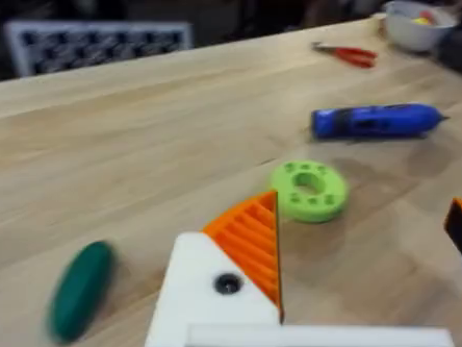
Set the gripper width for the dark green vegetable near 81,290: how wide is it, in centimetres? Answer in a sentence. To fit around the dark green vegetable near 81,290, the fingers should spread 3.6 centimetres.
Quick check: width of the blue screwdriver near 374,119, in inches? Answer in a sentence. The width of the blue screwdriver near 374,119 is 1.9 inches.
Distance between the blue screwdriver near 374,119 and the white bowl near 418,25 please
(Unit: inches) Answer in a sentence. Taking depth into account, the blue screwdriver near 374,119 and the white bowl near 418,25 are 14.5 inches apart.
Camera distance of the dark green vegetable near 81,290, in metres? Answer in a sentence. From the viewpoint of this photo, the dark green vegetable near 81,290 is 0.296 metres away.
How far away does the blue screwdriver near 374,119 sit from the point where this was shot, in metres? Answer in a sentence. Along the camera's viewing axis, the blue screwdriver near 374,119 is 0.527 metres out.
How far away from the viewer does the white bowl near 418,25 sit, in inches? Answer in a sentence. The white bowl near 418,25 is at a depth of 30.1 inches.
